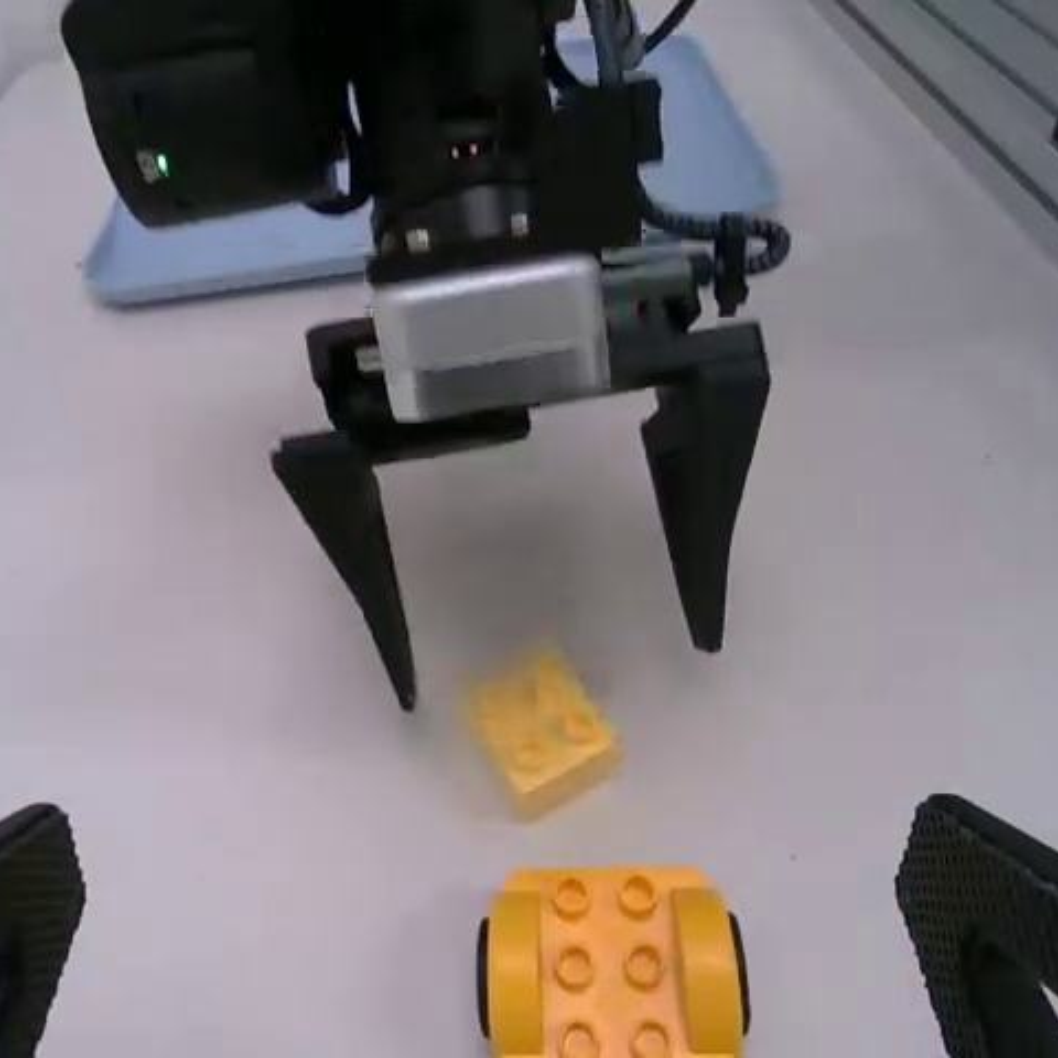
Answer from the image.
For a two-finger grasp, how wide is the block seen at column 549, row 743?
A) 5.1 cm B) 3.3 cm C) 7.7 cm
=> B)
